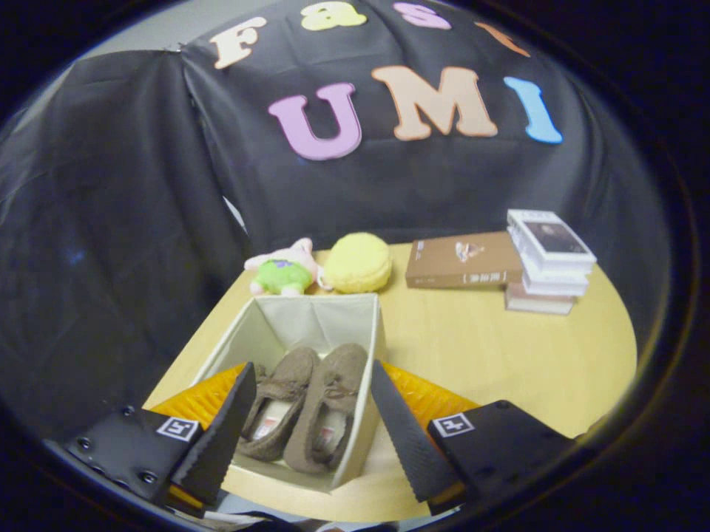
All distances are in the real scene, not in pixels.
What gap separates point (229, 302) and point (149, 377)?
0.374 metres

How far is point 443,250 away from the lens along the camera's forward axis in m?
0.602

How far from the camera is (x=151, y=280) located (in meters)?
0.512

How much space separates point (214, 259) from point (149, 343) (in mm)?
425

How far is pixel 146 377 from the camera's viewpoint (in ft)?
1.355

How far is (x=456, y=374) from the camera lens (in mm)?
355

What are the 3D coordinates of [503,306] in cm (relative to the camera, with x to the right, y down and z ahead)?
(33.1, 9.5, 45.7)

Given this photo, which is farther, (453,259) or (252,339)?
(453,259)

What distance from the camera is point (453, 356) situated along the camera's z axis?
1.279 ft

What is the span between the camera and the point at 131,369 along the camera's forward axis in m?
0.372

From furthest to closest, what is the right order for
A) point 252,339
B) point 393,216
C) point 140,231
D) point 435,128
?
point 393,216 > point 435,128 > point 140,231 > point 252,339

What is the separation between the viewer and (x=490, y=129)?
579 millimetres

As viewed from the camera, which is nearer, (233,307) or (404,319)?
(404,319)

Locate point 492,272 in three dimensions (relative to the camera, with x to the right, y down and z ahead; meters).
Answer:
(0.304, 0.012, 0.474)

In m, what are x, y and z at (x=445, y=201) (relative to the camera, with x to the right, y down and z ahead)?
(0.326, -0.260, 0.792)

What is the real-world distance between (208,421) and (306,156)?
89.6 centimetres

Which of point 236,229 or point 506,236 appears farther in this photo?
point 236,229

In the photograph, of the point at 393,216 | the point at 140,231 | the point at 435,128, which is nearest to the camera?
the point at 140,231

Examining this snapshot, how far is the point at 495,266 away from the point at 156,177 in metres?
0.972

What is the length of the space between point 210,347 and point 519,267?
0.756 metres

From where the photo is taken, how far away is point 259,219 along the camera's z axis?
944 millimetres

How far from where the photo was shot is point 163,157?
20.87 inches

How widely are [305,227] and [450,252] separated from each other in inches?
23.58
